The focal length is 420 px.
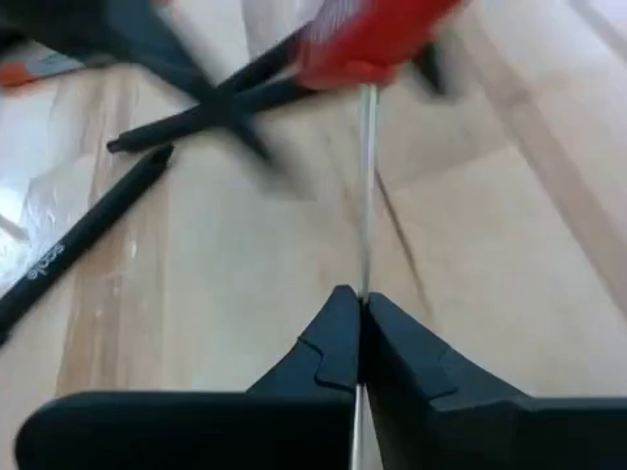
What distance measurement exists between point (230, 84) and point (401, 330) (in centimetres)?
16.3

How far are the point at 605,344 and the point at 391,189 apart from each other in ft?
0.253

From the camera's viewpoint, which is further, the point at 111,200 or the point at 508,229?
the point at 111,200

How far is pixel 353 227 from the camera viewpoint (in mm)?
145

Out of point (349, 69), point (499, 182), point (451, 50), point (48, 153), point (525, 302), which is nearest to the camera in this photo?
point (349, 69)

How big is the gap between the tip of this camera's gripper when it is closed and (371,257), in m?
0.031

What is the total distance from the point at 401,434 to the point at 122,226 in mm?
158

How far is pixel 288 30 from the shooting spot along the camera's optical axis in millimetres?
222

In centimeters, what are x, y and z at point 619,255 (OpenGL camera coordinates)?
(8.2, -0.5, -11.1)

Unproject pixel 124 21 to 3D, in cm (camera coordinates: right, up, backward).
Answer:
(-4.2, 4.8, -9.5)

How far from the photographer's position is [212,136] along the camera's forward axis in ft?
0.651

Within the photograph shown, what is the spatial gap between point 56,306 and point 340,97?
0.484ft

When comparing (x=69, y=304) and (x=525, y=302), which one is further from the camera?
(x=69, y=304)

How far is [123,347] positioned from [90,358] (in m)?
0.014

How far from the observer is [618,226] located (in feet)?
0.377

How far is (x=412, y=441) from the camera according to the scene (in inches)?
2.57

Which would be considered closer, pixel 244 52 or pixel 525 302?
pixel 525 302

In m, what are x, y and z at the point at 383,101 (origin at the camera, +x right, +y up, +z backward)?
(0.028, 0.054, -0.172)

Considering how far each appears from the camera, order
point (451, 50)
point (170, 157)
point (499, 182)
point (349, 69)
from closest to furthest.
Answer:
point (349, 69), point (499, 182), point (451, 50), point (170, 157)

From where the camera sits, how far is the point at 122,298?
6.53 inches

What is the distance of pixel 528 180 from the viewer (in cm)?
13.2

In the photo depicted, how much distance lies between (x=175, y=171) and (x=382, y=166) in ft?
0.317

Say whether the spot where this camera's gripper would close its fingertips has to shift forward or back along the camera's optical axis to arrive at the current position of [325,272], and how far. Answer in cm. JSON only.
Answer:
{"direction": "forward", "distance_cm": 3.1}

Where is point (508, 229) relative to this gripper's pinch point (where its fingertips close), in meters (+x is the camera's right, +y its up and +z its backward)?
(0.047, 0.022, -0.017)

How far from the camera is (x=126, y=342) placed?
0.154 m

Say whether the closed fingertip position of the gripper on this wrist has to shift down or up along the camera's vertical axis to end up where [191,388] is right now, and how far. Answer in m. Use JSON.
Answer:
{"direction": "down", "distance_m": 0.029}

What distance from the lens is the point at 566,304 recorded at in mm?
110
